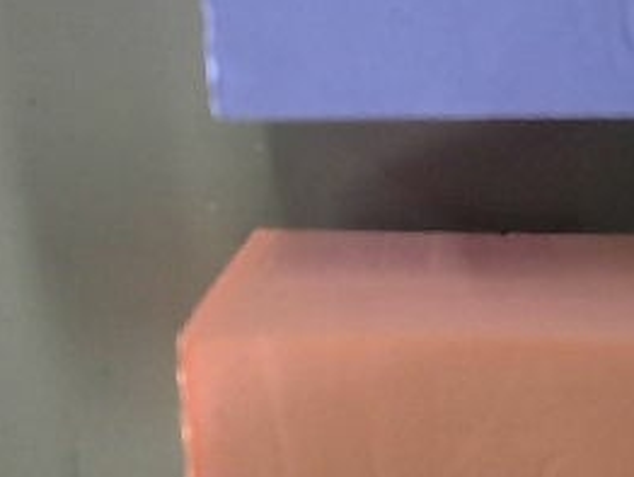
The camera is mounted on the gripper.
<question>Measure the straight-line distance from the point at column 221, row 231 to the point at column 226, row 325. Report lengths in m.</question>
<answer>0.062m</answer>
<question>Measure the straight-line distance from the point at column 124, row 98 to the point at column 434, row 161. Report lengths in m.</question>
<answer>0.048m</answer>
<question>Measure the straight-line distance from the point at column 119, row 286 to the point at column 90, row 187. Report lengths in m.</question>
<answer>0.016m</answer>
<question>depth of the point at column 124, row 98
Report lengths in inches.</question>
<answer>6.8in</answer>
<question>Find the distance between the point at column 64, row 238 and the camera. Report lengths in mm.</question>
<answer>177mm</answer>
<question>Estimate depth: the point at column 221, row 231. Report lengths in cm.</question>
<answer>17.6cm</answer>
